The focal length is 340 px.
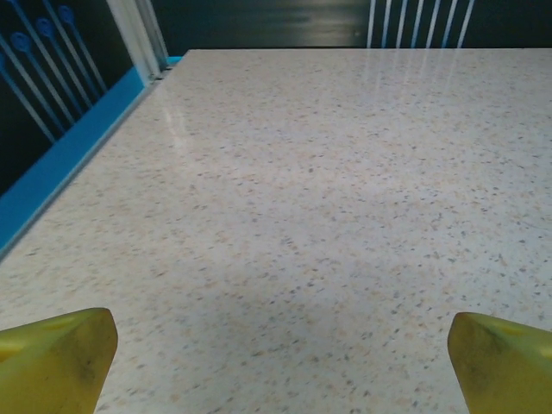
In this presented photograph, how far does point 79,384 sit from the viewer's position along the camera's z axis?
80mm

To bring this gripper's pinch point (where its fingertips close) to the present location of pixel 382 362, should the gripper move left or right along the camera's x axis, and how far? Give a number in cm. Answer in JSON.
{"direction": "right", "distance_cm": 5.7}

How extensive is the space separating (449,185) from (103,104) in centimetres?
42.3

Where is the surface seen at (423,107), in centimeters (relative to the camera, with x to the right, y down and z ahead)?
(14.9, -10.1, 33.9)

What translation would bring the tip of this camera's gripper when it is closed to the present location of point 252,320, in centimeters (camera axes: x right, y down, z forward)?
(-1.6, 3.6, 11.3)

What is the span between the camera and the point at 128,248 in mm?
254

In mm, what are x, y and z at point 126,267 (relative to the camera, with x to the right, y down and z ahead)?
(-109, 44, 243)

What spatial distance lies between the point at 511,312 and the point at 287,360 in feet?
0.436

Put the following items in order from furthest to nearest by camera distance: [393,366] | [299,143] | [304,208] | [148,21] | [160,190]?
1. [148,21]
2. [299,143]
3. [160,190]
4. [304,208]
5. [393,366]

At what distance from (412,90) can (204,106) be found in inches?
9.10

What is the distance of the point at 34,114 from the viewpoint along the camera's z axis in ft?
1.160

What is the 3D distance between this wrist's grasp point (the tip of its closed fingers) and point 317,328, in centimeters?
11.4

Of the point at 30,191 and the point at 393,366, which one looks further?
the point at 30,191

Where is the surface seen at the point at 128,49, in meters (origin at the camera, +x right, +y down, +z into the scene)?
(-0.212, -0.226, 0.479)

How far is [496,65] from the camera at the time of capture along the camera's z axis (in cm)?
37.8

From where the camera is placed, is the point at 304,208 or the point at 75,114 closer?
the point at 304,208

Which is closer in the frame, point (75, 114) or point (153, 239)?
point (153, 239)

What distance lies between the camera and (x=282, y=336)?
197 mm

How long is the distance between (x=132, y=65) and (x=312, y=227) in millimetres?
414

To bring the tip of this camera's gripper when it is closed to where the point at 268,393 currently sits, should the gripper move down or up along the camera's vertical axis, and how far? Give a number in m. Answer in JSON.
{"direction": "down", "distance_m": 0.065}

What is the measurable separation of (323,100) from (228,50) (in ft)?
0.657

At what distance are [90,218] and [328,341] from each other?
216mm

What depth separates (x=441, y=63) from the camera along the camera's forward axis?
39.6 cm

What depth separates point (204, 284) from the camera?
0.226m

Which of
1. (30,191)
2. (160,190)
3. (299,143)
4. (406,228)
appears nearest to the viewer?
(406,228)

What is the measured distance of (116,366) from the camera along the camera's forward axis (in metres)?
0.196

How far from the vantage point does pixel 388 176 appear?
0.911 ft
